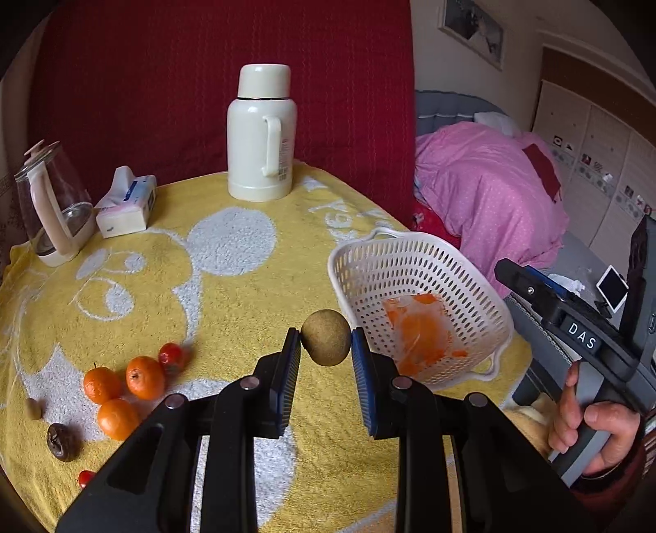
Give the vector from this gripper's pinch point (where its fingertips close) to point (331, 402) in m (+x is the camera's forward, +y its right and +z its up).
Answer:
(0.066, 0.006, -0.079)

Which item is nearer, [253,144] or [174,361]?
[174,361]

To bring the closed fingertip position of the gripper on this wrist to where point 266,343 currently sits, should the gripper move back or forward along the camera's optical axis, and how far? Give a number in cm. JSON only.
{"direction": "forward", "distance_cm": 10.1}

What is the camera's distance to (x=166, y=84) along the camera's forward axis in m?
0.549

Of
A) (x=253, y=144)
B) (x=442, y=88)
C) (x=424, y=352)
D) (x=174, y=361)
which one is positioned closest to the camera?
(x=174, y=361)

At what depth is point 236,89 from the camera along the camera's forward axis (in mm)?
679

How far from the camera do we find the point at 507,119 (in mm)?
1421

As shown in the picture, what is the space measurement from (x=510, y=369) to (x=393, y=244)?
0.214 m

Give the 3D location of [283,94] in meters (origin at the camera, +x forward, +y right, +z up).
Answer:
(0.331, -0.067, 0.285)

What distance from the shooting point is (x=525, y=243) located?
82.0cm

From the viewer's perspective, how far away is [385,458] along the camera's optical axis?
6.28 inches

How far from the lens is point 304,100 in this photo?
805mm

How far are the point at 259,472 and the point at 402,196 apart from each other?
126.8cm

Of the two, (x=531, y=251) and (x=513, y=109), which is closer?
(x=531, y=251)

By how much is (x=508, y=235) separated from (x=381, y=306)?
92.6cm

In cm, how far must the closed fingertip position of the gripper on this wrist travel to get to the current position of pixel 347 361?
11.2

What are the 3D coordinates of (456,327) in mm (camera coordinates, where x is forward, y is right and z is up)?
(252, 149, -64)

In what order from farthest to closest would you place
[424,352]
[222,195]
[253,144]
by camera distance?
[222,195] > [253,144] > [424,352]

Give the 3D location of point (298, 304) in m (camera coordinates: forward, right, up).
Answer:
(0.271, -0.029, -0.037)

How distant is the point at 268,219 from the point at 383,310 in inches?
8.66

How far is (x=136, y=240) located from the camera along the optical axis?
30.7 cm

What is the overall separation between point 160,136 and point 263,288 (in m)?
0.772

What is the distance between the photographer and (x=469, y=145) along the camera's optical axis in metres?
1.124

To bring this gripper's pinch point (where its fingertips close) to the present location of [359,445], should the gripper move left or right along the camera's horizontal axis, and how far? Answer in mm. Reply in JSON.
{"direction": "right", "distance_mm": 28}

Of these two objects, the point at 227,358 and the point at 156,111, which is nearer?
the point at 227,358

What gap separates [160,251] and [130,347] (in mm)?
147

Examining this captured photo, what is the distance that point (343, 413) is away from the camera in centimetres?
19.1
